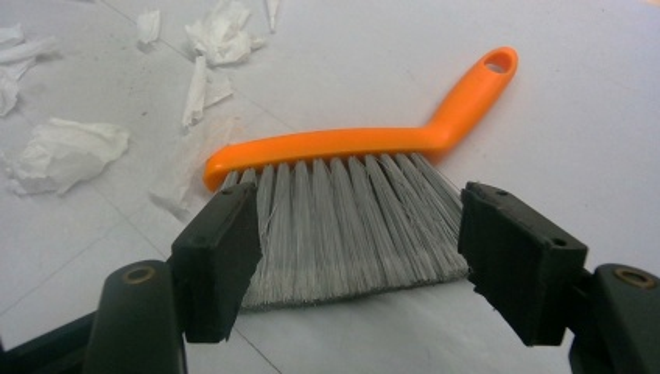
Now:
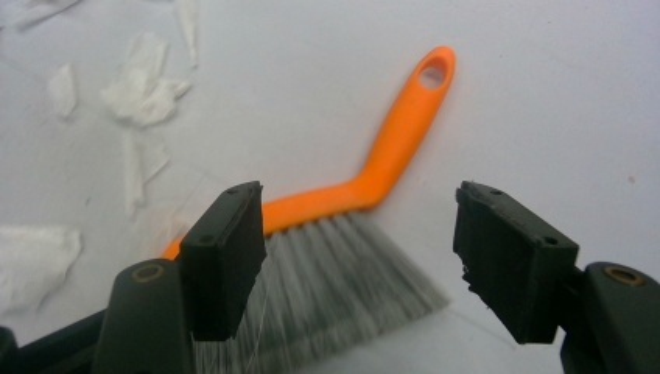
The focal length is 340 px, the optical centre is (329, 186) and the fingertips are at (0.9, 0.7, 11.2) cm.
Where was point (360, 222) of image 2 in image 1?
[424, 168]
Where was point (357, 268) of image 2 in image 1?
[419, 209]
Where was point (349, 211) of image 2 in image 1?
[416, 155]
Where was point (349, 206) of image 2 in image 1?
[420, 147]
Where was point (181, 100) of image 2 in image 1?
[254, 52]
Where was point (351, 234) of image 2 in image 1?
[415, 177]
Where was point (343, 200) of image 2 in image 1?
[414, 141]
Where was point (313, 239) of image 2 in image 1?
[376, 173]
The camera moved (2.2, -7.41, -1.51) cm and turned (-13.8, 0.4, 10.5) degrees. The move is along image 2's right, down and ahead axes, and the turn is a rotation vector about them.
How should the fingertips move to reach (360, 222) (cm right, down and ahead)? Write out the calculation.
In image 1: (424, 168)
Lens distortion: small
Without the rotation = (424, 168) rotated by (13.8, -0.4, -10.5) degrees = (413, 66)
Parallax in y = 66 − 222 = -156 px
Pixels from centre = 66 − 186 = -120 px
Depth = (focal length × move down − pixels from centre × move ahead) / parallax = (340 × (-7.41) − (-120) × (-1.51)) / (-156) = (-2519.4 − 181.2) / (-156) = -2700.6 / (-156) = 17.3 cm
Right of the camera = (x − centre x) × depth / focal length = (360 − 329) × 17.3 / 340 = 1.6 cm
Down from the camera = (y − centre y) × depth / focal length = (222 − 186) × 17.3 / 340 = 1.8 cm
From the fingertips = (right, down, depth) − fingertips = (1.6, 1.8, 17.3) − (0.9, 0.7, 11.2) = (0.7, 1.1, 6.1) cm
Between the fingers? no
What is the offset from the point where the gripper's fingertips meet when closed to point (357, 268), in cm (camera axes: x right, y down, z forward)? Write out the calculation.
In image 1: (419, 209)
Lens distortion: small
Without the rotation = (419, 209) rotated by (13.8, -0.4, -10.5) degrees = (413, 110)
Parallax in y = 110 − 268 = -158 px
Pixels from centre = 110 − 186 = -76 px
Depth = (focal length × move down − pixels from centre × move ahead) / parallax = (340 × (-7.41) − (-76) × (-1.51)) / (-158) = (-2519.4 − 114.76) / (-158) = -2634.16 / (-158) = 16.7 cm
Right of the camera = (x − centre x) × depth / focal length = (357 − 329) × 16.7 / 340 = 1.4 cm
Down from the camera = (y − centre y) × depth / focal length = (268 − 186) × 16.7 / 340 = 4.0 cm
From the fingertips = (right, down, depth) − fingertips = (1.4, 4.0, 16.7) − (0.9, 0.7, 11.2) = (0.5, 3.3, 5.5) cm
Between the fingers? no
